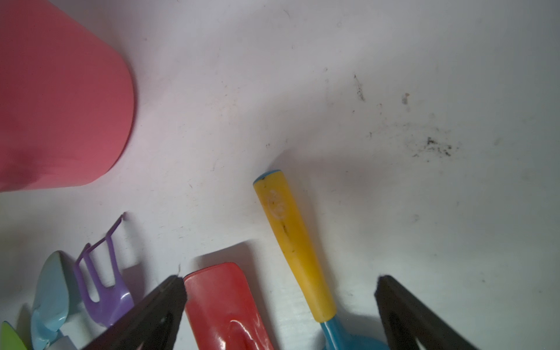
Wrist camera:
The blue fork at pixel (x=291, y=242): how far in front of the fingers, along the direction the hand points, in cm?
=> 4.0
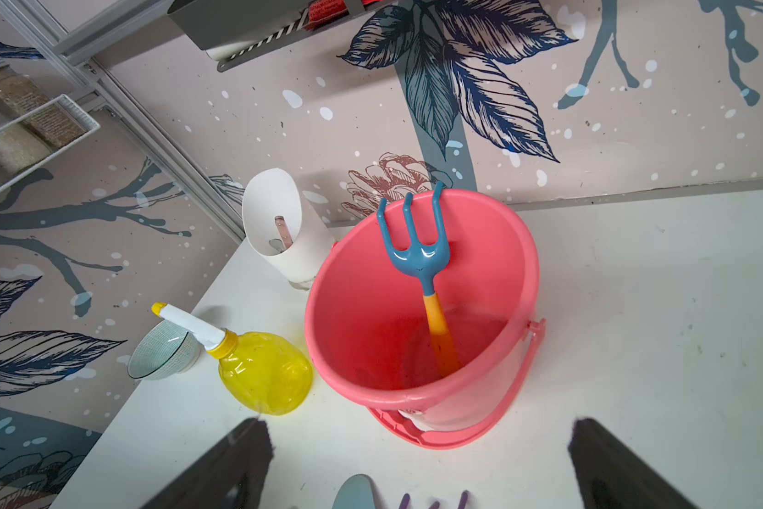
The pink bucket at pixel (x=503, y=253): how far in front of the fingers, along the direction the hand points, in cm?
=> 21.9
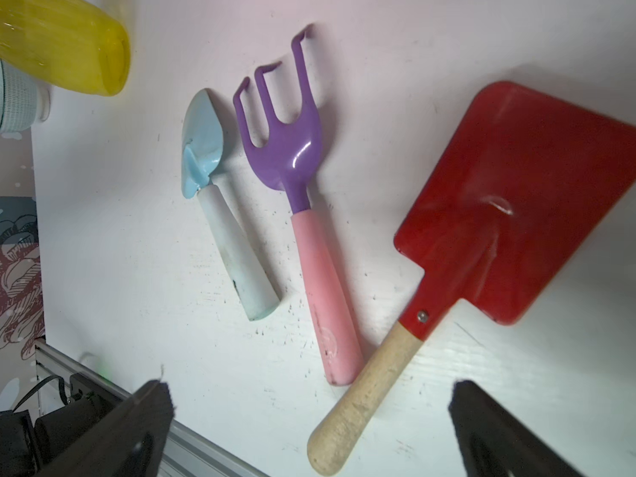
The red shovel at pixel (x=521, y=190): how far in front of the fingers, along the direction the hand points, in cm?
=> 6.0
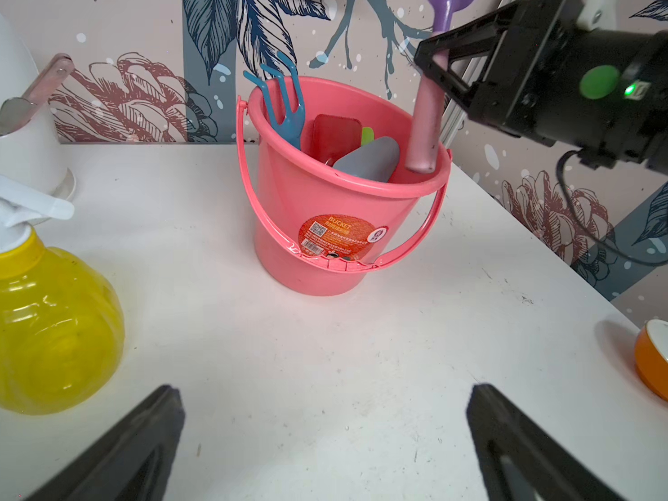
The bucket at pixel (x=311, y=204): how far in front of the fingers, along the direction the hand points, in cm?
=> 17.3
